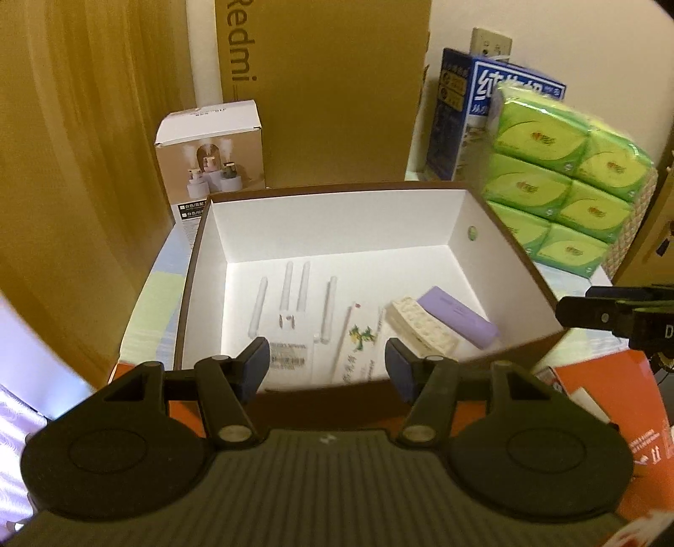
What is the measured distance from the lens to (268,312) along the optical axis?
37.3 cm

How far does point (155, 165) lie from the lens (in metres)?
0.398

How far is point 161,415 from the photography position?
0.200 ft

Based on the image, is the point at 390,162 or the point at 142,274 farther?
the point at 390,162

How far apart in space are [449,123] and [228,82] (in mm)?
364

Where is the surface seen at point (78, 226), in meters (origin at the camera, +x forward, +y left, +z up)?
(0.249, 0.260, 0.043)

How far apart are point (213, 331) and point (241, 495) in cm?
29.6

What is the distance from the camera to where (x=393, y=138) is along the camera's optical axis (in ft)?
1.488

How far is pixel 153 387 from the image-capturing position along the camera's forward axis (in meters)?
0.073

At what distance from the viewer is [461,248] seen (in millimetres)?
425

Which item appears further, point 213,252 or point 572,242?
point 572,242

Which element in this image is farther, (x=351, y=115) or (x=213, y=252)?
(x=351, y=115)

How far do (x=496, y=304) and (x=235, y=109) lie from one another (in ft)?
1.377

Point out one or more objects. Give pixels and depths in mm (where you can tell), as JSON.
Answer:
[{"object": "white medicine carton", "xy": [358, 349], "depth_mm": 315}, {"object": "brown box", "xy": [337, 210], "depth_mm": 388}, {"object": "orange mat", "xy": [610, 386]}, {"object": "Redmi carton", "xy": [324, 92], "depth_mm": 416}, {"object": "purple tube", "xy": [458, 316], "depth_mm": 358}, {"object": "cream ribbed holder", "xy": [421, 324], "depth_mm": 318}]

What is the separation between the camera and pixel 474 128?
0.420 meters

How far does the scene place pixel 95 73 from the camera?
0.221 meters

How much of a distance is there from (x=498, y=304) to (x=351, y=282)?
0.191 meters

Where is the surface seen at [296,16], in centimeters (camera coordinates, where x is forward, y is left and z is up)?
(33.3, 4.4, 35.0)
